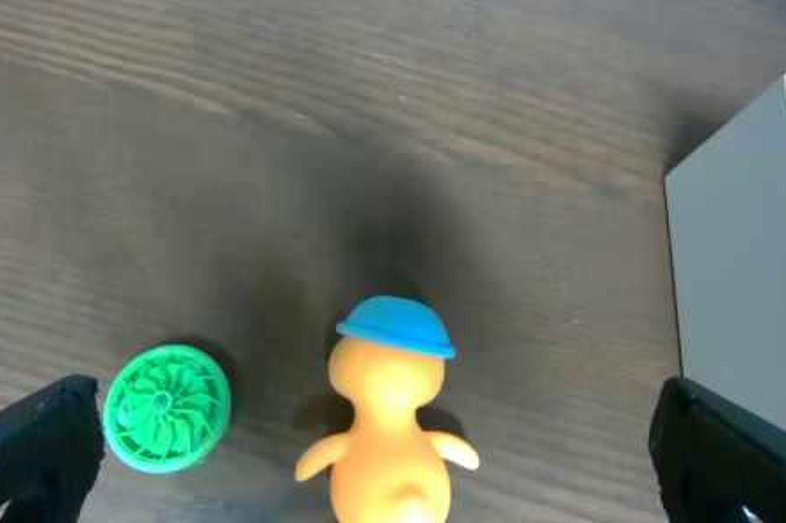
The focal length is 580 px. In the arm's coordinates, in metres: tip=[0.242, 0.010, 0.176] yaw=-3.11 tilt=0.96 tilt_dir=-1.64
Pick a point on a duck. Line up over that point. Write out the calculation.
Duck: pixel (390, 484)
Going straight down, the gripper lands at: (310, 470)
Offset right in the picture ≈ 0.030 m
Offset up in the picture ≈ -0.006 m
Picture right, in the arm's axes = (cos(yaw), sin(yaw)) = (cos(-3.11), sin(-3.11)) = (-1.000, -0.032)
Picture up, in the arm's axes = (-sin(yaw), cos(yaw)) = (0.032, -1.000)
Move = offset right × picture right + offset up × picture up = 0.030 × (-1.000, -0.032) + (-0.006) × (0.032, -1.000) = (-0.030, 0.005) m
Goal = tip + move = (0.242, 0.010) + (-0.030, 0.005) = (0.212, 0.015) m
Length of the move = √((-0.030)² + 0.005²) = 0.030 m
Lined up before the move (within 0.02 m)? 0.030 ≥ 0.02, so no
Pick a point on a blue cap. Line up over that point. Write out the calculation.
Blue cap: pixel (393, 321)
Going straight down, the gripper lands at: (310, 470)
Offset right in the picture ≈ 0.032 m
Offset up in the picture ≈ 0.059 m
Picture right, in the arm's axes = (cos(yaw), sin(yaw)) = (cos(-3.11), sin(-3.11)) = (-1.000, -0.032)
Picture up, in the arm's axes = (-sin(yaw), cos(yaw)) = (0.032, -1.000)
Move = offset right × picture right + offset up × picture up = 0.032 × (-1.000, -0.032) + 0.059 × (0.032, -1.000) = (-0.030, -0.060) m
Goal = tip + move = (0.242, 0.010) + (-0.030, -0.060) = (0.212, -0.050) m
Length of the move = √((-0.030)² + (-0.060)²) = 0.067 m
Lined up before the move (within 0.02 m)? 0.067 ≥ 0.02, so no
